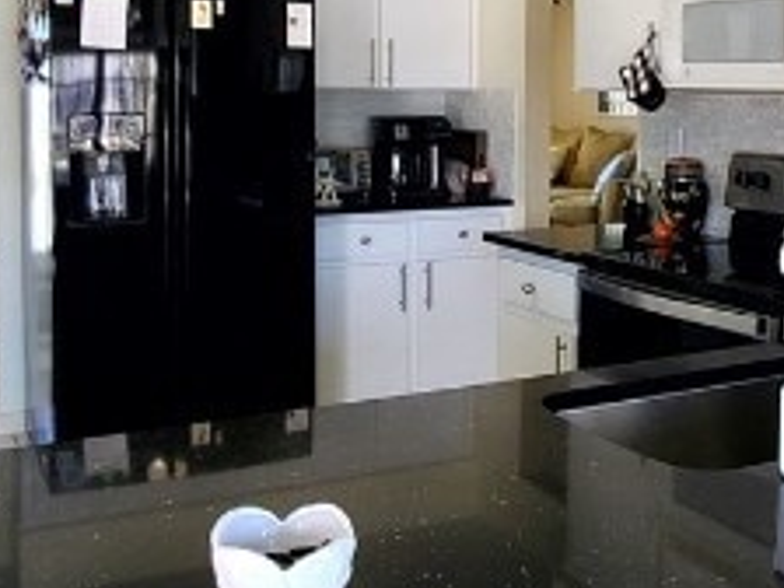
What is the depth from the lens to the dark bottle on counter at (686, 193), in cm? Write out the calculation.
Opposite edges: (688, 157), (688, 240)
Physical size across the line of sight ≈ 25.8 cm
Apparent size = 240 - 157 = 83 px
Focal length ≈ 1150 px
Distance = focal length · physical size / apparent size = 1150 · 25.8 / 83 = 357.5 cm
